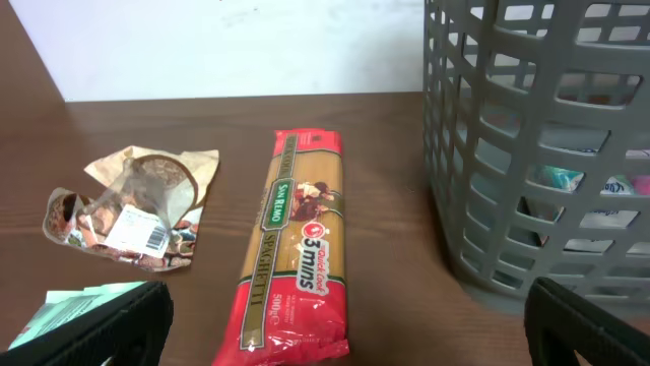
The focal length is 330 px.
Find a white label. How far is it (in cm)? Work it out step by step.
Position in the image: (138, 235)
Opposite edges: (115, 224), (168, 241)
Apparent span = sqrt((168 - 115)**2 + (241 - 224)**2) = 56 px
Actual span ~ 4.9 cm
Depth = focal length * actual span / apparent span = 330 * 4.9 / 56 = 28.9 cm
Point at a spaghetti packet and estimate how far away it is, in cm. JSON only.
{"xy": [287, 323], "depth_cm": 22.5}
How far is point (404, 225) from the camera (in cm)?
33.8
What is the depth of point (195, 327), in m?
0.259
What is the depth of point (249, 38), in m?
0.555
